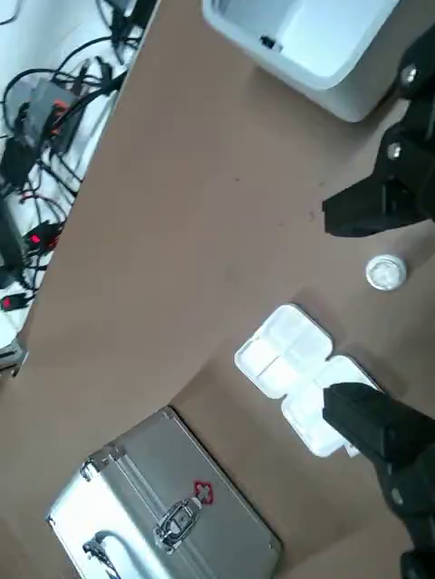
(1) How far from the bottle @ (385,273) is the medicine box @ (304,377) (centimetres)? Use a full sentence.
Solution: In the real scene, the medicine box @ (304,377) and the bottle @ (385,273) are separated by 15.5 centimetres, point to point.
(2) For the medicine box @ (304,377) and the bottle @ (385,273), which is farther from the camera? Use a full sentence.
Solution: As for the medicine box @ (304,377) and the bottle @ (385,273), the farther away is the medicine box.
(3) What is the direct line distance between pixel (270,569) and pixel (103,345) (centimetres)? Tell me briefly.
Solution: Straight-line distance, pixel (270,569) to pixel (103,345): 39.6 centimetres.
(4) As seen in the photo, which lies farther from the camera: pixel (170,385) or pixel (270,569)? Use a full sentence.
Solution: Of pixel (170,385) and pixel (270,569), the one sitting further away is pixel (170,385).
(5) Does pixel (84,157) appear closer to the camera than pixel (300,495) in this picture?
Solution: no
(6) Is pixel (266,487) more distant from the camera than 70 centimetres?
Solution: no
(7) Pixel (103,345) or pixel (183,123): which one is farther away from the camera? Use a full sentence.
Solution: From the camera's viewpoint, the farther of pixel (103,345) and pixel (183,123) is pixel (103,345).
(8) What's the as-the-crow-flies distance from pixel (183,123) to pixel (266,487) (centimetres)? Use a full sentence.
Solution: A straight line from pixel (183,123) to pixel (266,487) would be 49.2 centimetres long.
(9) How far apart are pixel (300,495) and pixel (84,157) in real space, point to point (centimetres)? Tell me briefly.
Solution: From pixel (300,495) to pixel (84,157) it is 58.6 centimetres.
